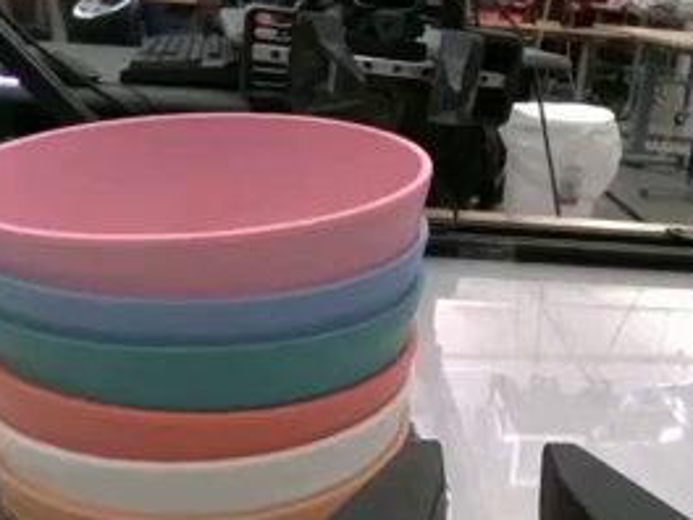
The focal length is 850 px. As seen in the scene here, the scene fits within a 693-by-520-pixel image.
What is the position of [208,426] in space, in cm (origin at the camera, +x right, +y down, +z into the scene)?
(-3.7, 4.6, 23.3)

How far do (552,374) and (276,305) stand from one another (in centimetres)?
39.4

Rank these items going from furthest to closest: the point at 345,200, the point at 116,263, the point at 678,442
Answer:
the point at 678,442, the point at 345,200, the point at 116,263

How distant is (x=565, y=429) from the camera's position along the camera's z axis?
1.677 ft

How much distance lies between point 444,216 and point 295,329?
611mm

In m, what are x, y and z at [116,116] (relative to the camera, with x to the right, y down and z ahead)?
(-0.211, -0.131, 0.816)

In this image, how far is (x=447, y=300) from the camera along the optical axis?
70.0 centimetres

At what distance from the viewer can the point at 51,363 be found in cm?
23.5

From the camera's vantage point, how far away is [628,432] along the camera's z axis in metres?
0.51

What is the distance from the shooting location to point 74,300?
0.732 ft

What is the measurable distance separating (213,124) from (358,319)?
0.13m

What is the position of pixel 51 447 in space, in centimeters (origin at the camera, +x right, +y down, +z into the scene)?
(-8.4, 5.4, 24.4)

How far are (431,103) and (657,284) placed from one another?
1.005 feet

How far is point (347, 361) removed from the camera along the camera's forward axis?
24.3cm

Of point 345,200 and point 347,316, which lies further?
point 345,200

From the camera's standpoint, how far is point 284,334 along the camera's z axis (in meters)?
0.23

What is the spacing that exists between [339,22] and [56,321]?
38.3 cm

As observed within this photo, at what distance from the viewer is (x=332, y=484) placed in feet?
0.83

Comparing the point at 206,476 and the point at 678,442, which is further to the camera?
the point at 678,442

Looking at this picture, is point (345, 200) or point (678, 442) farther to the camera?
point (678, 442)

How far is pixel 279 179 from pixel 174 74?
85.5cm

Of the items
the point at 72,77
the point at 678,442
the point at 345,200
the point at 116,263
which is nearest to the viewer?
the point at 116,263

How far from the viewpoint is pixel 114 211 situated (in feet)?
1.09
